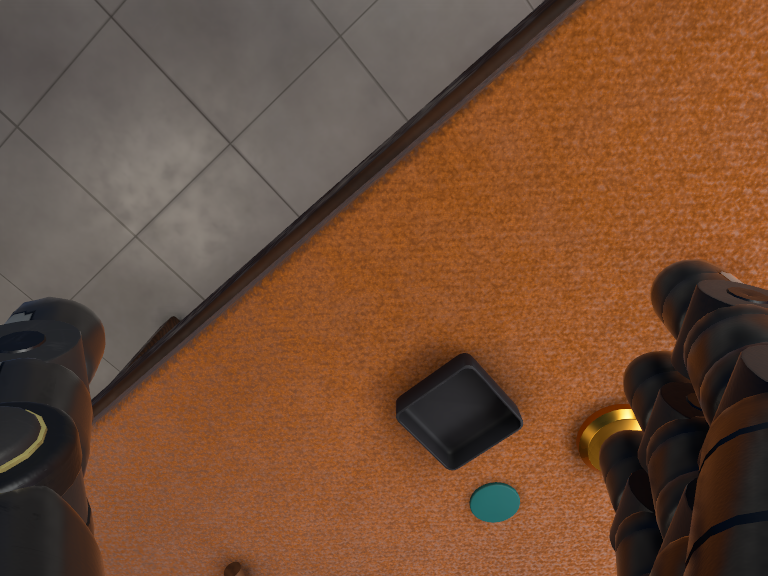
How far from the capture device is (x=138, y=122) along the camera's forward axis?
115.3cm

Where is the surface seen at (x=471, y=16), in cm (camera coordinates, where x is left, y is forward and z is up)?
(-18.3, 106.9, 56.7)

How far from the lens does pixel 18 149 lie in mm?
1176

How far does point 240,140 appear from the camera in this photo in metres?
1.17

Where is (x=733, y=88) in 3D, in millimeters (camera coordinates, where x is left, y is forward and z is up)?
(-296, 433, 169)

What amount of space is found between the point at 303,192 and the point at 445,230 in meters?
0.79

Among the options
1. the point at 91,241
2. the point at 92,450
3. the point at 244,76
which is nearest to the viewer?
the point at 92,450

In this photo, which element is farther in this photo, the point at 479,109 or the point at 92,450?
the point at 92,450

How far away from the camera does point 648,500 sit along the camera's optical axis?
0.14 m

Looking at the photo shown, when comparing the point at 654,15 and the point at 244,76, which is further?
the point at 244,76

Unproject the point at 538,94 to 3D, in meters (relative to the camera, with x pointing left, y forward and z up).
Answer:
(-0.132, 0.435, 0.165)

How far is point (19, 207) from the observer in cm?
122.9

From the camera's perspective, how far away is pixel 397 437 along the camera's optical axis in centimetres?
57.6

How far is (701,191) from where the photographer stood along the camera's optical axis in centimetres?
46.7

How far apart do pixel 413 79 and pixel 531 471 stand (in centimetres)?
85.5

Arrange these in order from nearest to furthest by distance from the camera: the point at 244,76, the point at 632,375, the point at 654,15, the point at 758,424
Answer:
the point at 758,424 → the point at 632,375 → the point at 654,15 → the point at 244,76

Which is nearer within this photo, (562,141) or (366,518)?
(562,141)

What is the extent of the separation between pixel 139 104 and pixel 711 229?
1.13 metres

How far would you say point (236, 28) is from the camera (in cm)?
107.8

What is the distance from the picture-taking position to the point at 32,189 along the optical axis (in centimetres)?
121.2

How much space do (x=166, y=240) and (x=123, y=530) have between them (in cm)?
78.4

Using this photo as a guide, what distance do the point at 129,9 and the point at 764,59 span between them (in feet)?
3.71

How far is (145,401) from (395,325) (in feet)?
0.94
